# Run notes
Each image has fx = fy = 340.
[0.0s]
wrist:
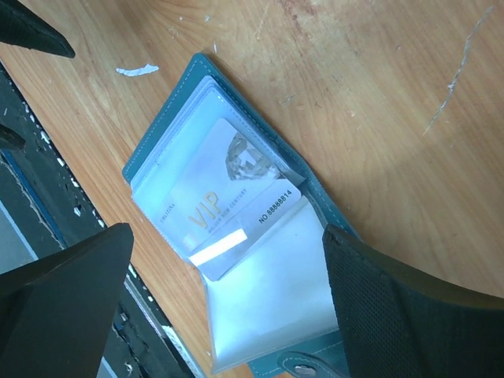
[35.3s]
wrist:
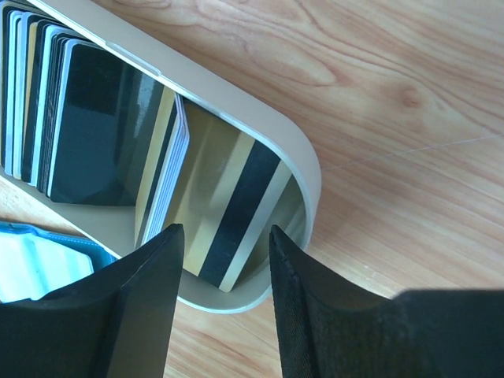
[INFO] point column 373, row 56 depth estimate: 0.140 meters
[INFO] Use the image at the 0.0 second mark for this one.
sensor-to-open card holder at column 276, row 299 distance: 0.173 meters
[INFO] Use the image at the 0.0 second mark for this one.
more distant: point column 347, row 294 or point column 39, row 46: Point column 39, row 46
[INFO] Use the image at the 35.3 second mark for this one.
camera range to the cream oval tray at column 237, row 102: 0.137 meters
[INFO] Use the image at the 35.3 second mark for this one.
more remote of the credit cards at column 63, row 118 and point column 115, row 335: The credit cards at column 63, row 118
